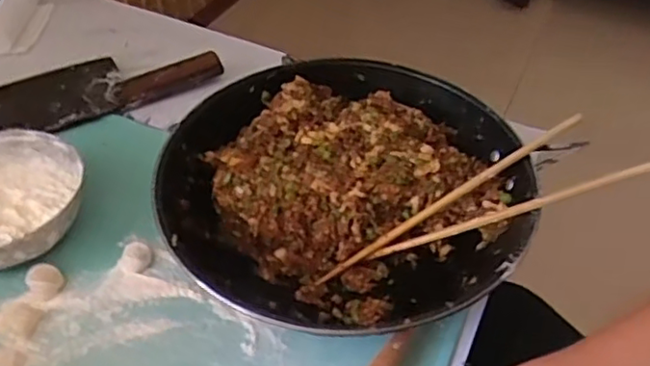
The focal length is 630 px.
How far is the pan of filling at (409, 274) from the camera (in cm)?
56.2
